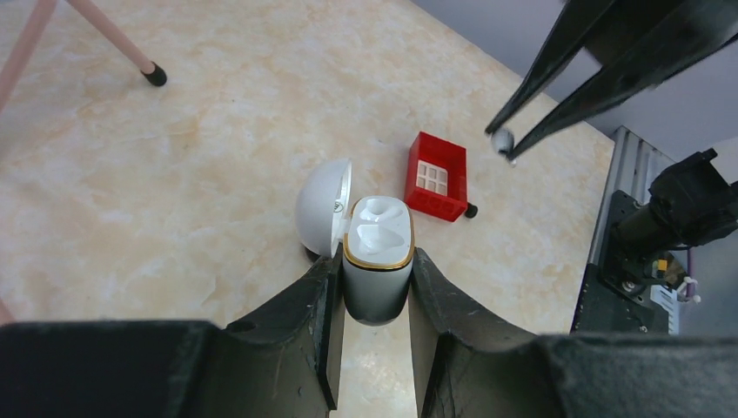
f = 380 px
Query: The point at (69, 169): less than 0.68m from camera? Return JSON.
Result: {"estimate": true}
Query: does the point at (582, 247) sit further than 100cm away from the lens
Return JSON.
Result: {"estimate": false}
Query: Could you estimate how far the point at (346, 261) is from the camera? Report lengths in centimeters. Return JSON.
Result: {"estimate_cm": 11.3}
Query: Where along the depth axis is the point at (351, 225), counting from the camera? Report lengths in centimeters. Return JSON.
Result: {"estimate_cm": 12.2}
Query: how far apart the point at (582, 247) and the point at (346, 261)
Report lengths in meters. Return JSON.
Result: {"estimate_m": 0.476}
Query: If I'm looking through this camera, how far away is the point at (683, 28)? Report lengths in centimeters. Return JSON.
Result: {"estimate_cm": 15.1}
